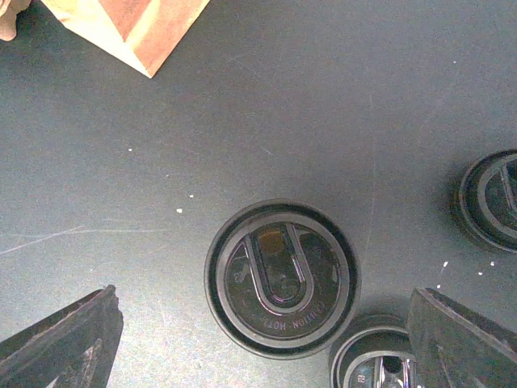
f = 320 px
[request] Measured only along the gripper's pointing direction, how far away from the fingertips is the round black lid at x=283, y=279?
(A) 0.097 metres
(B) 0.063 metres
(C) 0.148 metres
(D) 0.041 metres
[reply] (B) 0.063 metres
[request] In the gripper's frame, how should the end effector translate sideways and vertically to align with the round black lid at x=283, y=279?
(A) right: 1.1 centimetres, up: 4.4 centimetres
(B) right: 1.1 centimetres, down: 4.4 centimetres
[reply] (B) right: 1.1 centimetres, down: 4.4 centimetres
